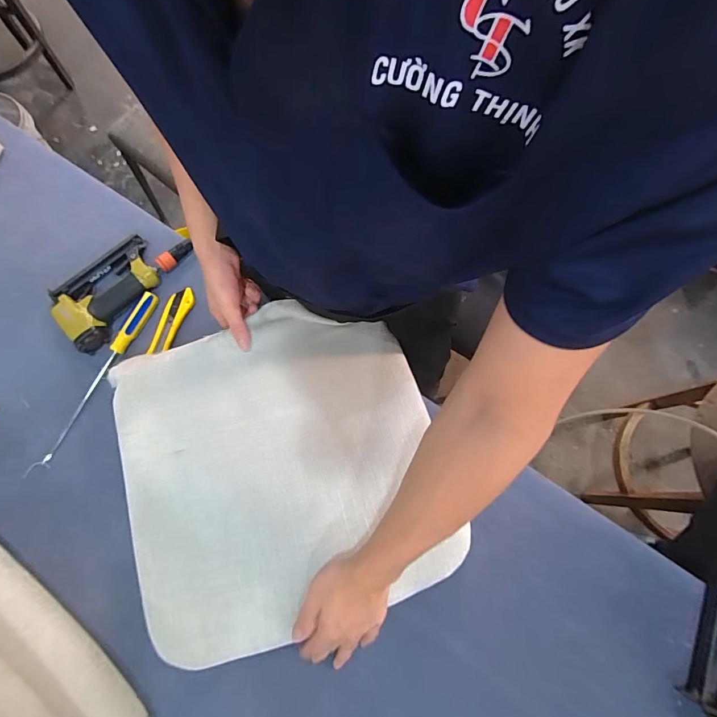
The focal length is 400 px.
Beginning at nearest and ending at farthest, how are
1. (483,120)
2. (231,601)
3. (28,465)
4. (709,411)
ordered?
(483,120)
(231,601)
(28,465)
(709,411)

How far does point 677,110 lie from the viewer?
152 millimetres

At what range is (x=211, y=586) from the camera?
0.501 m

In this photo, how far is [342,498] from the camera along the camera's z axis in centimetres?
53.9

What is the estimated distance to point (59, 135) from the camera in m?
1.762

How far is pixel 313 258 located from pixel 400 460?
1.076 feet

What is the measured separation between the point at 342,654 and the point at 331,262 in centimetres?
50.0

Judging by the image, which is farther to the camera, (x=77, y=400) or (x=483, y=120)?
(x=77, y=400)

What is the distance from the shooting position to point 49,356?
652 millimetres

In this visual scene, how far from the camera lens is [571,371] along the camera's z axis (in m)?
0.272

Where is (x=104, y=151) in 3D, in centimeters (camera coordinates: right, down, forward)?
(-117.8, -95.5, 177.9)

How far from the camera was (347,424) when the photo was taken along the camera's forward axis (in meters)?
0.571

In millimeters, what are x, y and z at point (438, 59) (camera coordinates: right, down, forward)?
(33, -127, 171)

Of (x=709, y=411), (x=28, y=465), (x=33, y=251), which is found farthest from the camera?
(x=709, y=411)

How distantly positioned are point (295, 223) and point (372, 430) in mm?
340

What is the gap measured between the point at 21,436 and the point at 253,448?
394 millimetres

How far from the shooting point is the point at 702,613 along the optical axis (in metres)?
0.589

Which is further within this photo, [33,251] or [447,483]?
[33,251]

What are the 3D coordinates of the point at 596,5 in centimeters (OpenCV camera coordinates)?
(8.1, -12.2, 14.2)

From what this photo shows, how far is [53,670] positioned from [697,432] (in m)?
1.251

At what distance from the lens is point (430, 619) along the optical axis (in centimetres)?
58.4

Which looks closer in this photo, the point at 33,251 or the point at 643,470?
the point at 33,251

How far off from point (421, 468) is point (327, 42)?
322mm
